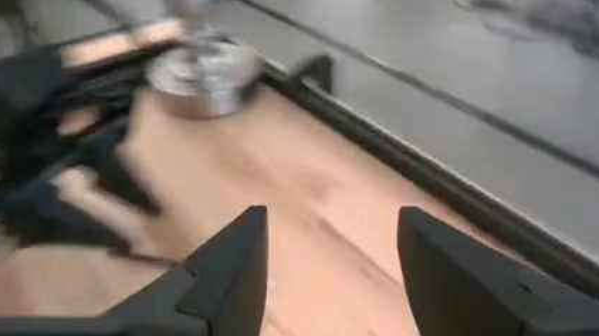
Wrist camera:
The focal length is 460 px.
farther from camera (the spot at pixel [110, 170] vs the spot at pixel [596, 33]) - the spot at pixel [596, 33]
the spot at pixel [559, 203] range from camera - 5.4 ft
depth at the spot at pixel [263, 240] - 0.3 ft
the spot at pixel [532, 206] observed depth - 5.4 ft
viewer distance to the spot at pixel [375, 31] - 8.9 ft
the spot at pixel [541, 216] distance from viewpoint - 5.3 ft
